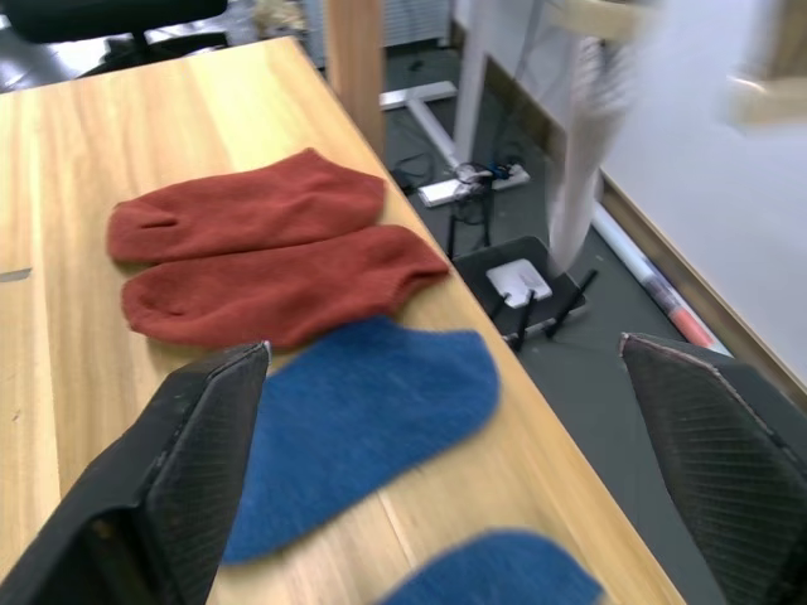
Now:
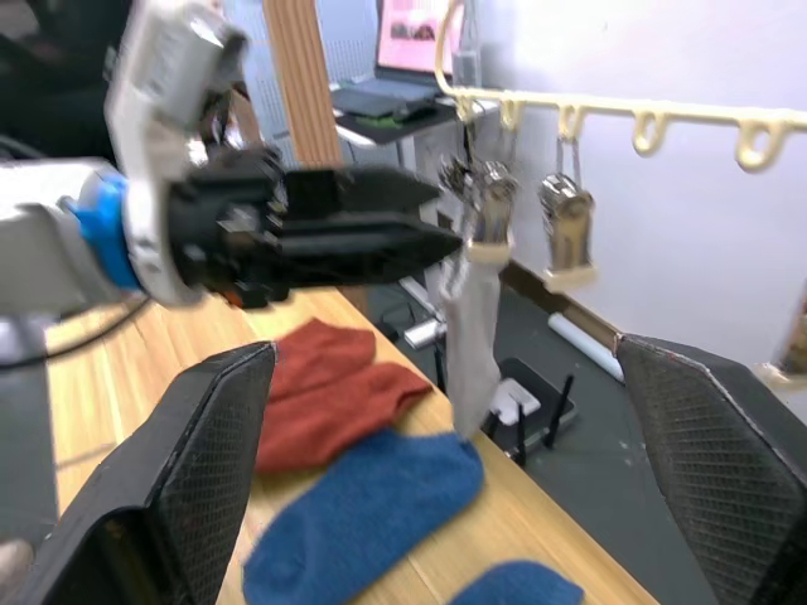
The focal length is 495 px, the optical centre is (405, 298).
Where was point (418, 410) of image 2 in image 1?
[425, 297]
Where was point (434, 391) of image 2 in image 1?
[451, 275]
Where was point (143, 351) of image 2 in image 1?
[83, 150]
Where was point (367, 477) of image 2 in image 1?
[345, 376]
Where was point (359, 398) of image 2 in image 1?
[352, 269]
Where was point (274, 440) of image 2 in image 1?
[228, 305]
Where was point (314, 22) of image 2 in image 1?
out of view
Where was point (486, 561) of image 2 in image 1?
[480, 520]
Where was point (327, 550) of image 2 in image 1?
[274, 468]
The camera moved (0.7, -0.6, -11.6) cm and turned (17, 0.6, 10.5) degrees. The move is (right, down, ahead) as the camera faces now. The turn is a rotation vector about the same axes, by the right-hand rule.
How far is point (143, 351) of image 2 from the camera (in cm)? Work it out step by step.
Match in image 1: (83, 150)
Lens distortion: small
With the camera's turn undone = (83, 150) rotated by (-17, -0.6, -10.5) degrees = (76, 359)
Shift in x = 76 - 143 = -67 px
Pixels from centre = 76 - 405 = -329 px
Depth = (focal length · move right - pixels from centre · move ahead) / shift = (495 · 0.7 - (-329) · (-11.6)) / (-67) = (346.5 - 3816.4) / (-67) = -3469.9 / (-67) = 51.8 cm
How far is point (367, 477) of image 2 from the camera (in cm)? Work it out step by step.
Match in image 1: (345, 376)
Lens distortion: small
With the camera's turn undone = (345, 376) rotated by (-17, -0.6, -10.5) degrees = (365, 550)
Shift in y = 550 - 477 = 73 px
Pixels from centre = 550 - 298 = 252 px
Depth = (focal length · move down - pixels from centre · move ahead) / shift = (495 · (-0.6) - 252 · (-11.6)) / 73 = (-297 - (-2923.2)) / 73 = 2626.2 / 73 = 36.0 cm
